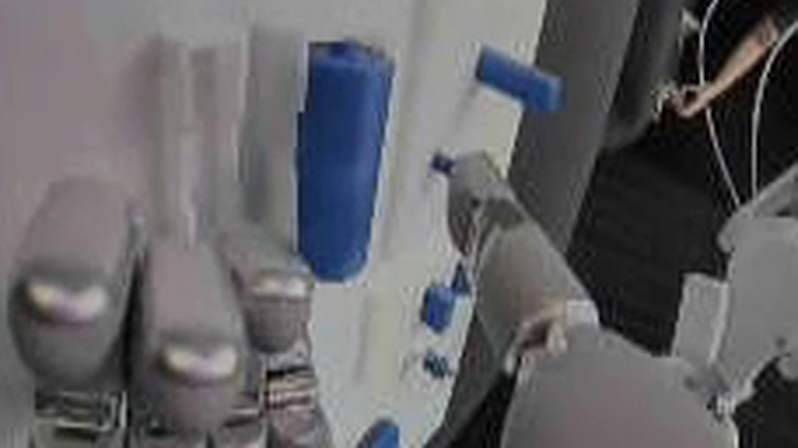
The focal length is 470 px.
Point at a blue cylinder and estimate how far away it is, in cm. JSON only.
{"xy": [337, 138], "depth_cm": 12.9}
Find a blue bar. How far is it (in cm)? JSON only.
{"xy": [526, 85], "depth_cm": 20.2}
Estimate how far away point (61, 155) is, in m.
0.10
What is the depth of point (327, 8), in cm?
14.1
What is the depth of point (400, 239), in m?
0.23
